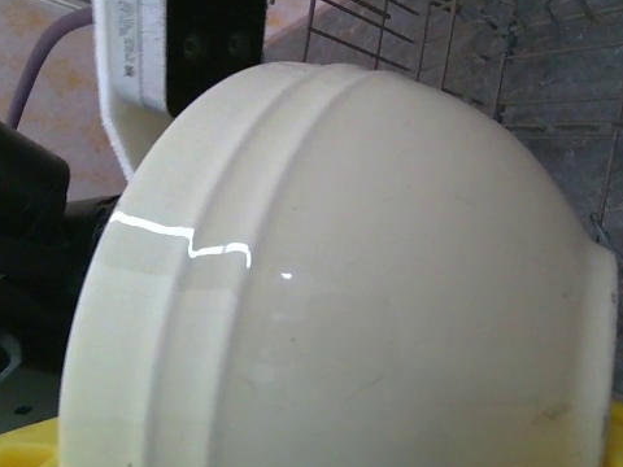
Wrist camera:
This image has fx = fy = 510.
<question>How distant is the surface at [39, 203] from the surface at [391, 22]? (Unit: mm) Number only.</question>
<answer>518</answer>
<question>Relative to the camera, is the surface at [255, 313] farther off than the surface at [418, 0]? (yes/no)</question>
<answer>No</answer>
<question>What's nearer the camera in this picture, the surface at [39, 203] or the surface at [604, 315]?</question>
<answer>surface at [604, 315]</answer>
<question>Less than 30 millimeters between the lens and the surface at [478, 370]? (yes/no)</question>
<answer>No</answer>
<question>depth of the surface at [391, 22]
(Unit: mm) Number only.</question>
<answer>607</answer>
<question>Tell me how far into the scene the surface at [447, 310] sits, measured from the camera. (Unit: mm) Number only.</question>
<answer>61</answer>
<question>Distance from the surface at [447, 310] to the surface at [418, 0]? (Unit: mm) Number only.</question>
<answer>591</answer>
